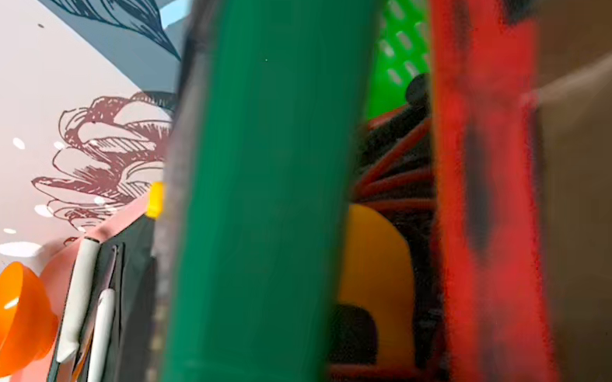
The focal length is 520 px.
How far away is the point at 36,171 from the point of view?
0.431 meters

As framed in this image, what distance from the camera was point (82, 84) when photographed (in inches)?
14.33

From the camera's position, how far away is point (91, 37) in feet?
1.111

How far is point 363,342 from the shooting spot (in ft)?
0.449

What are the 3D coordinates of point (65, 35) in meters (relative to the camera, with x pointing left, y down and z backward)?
(0.158, -0.096, -0.337)

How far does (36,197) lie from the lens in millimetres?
457

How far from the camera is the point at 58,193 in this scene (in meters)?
0.450

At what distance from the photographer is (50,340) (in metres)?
0.450

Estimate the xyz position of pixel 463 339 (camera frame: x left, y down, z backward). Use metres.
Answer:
(-0.023, 0.022, -0.087)

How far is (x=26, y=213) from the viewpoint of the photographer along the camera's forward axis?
0.475 metres

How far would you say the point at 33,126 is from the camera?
39.3 cm
